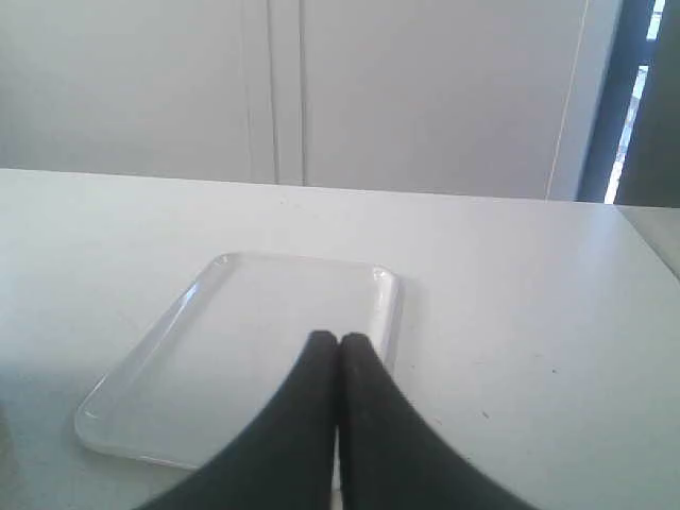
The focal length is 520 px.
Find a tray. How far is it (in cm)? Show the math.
Position in the image: (245, 352)
Opposite edges: (76, 431), (384, 270)
Apparent size = sqrt((384 - 76)^2 + (431 - 270)^2) = 348 px
Physical size ≈ 29.9 cm
Depth = focal length * physical size / apparent size = 520 * 29.9 / 348 = 44.7 cm
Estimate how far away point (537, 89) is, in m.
0.806
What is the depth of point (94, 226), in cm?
64.5
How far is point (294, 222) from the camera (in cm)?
64.2
